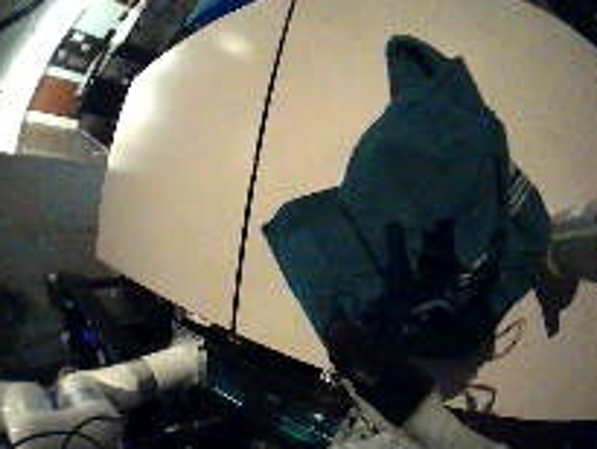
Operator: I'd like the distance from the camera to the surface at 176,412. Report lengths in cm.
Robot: I'd say 38.7 centimeters.
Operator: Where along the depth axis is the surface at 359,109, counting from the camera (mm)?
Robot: The surface at 359,109 sits about 308 millimeters away.
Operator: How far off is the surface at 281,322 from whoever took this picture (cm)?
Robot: Roughly 31.1 centimeters from the viewpoint.
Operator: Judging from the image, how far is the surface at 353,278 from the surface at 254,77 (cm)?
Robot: Roughly 42.5 centimeters.
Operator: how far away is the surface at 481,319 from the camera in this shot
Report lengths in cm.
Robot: Close to 17.7 centimeters.
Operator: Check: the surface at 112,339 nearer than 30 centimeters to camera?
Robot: No.
